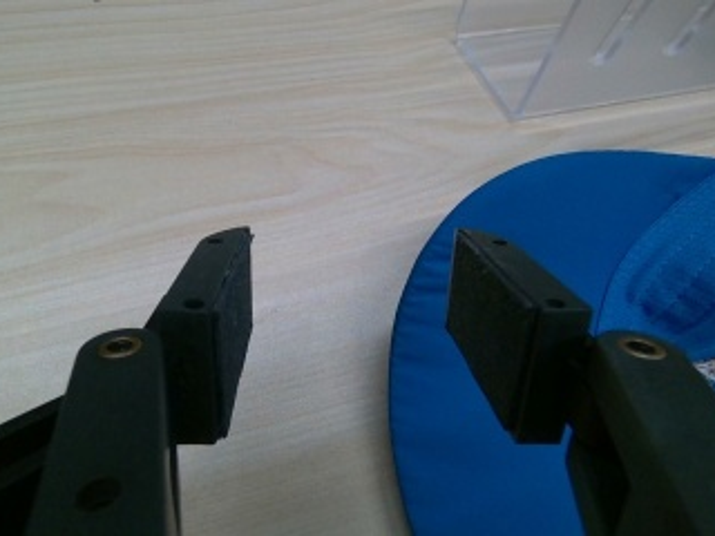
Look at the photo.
(1) Is point 687,295 nearer than 27 cm to the camera or not? Reply YES or NO.
Solution: YES
(2) Depth check: which is nearer the camera, point 72,249 or point 378,112?
Solution: point 72,249
(3) What distance separates point 412,106 from the camera (cm)?
Solution: 22.5
(4) Give the range difference of point 669,182 relative to point 202,394. I need it in cm.
Solution: 9.0
(5) How far is point 367,110 from where the picture was taken (cm)?
Solution: 21.9
